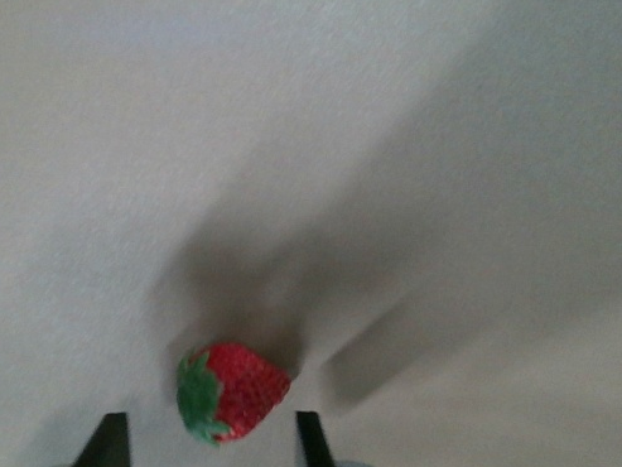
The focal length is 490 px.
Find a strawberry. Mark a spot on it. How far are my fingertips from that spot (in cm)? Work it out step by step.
Where the fingertips would meet: pixel (212, 432), depth ≈ 16.4 cm
Strawberry: pixel (231, 393), depth ≈ 14.7 cm
Forward = object depth − fingertip depth = 14.7 − 16.4 = -1.7 cm
Right of the fingertips ≈ 0.7 cm
Down from the fingertips ≈ -1.8 cm
Straight-line distance = √(forward² + right² + down²) = √((-1.7)² + 0.7² + (-1.8)²) = 2.6 cm
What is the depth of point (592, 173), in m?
0.141
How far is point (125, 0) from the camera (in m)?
0.142
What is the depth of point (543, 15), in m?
0.132
